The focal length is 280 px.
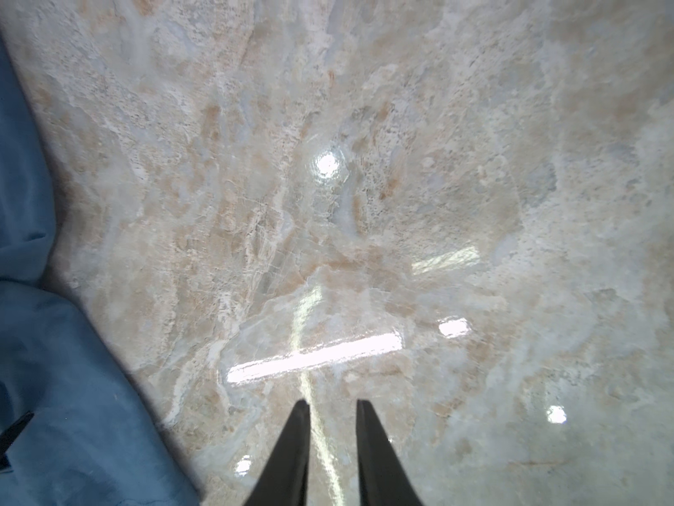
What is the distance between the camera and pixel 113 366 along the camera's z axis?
191 mm

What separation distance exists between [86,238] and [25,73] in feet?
0.29

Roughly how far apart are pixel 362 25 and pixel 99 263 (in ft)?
0.64

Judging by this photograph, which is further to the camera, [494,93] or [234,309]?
[234,309]

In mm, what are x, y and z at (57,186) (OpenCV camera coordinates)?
(-165, -37, 170)

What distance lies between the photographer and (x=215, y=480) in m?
0.20

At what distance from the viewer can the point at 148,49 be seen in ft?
0.48

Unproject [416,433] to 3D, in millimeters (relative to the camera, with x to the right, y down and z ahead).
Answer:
(49, 104, 174)

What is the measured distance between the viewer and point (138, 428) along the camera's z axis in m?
0.20

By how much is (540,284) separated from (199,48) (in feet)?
0.68

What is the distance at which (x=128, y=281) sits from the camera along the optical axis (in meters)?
0.18

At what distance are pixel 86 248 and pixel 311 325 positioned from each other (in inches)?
5.69

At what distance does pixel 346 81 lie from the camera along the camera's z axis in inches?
5.44

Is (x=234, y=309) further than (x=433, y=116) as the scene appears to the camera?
Yes

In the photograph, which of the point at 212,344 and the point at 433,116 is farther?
the point at 212,344

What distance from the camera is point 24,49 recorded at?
155mm

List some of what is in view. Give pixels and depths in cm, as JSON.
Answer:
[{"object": "blue shirt", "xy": [17, 349], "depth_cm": 18.4}]

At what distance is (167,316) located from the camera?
179 millimetres
